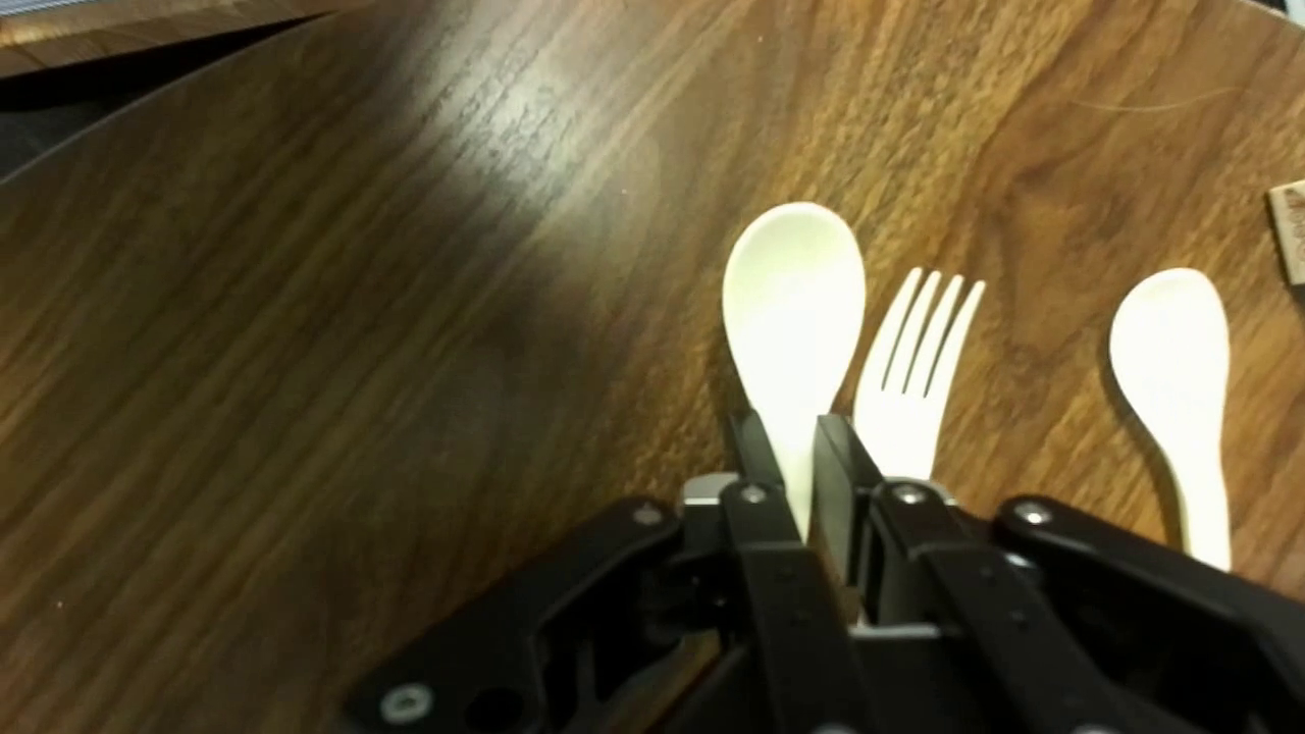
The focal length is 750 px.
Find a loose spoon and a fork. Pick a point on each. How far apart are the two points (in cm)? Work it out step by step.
Loose spoon: at (1173, 351), depth ≈ 21.8 cm
Fork: at (899, 438), depth ≈ 20.0 cm
Gap across the image ≈ 8.9 cm
Depth gap = 21.8 - 20.0 = 1.8 cm
Distance = √(gap across the image² + depth gap²) = √(8.9² + 1.8²) = 9.1 cm
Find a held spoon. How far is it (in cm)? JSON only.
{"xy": [793, 295], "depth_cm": 18.5}
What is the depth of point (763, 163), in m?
0.20
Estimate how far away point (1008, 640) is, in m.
0.09
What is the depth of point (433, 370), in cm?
18.1
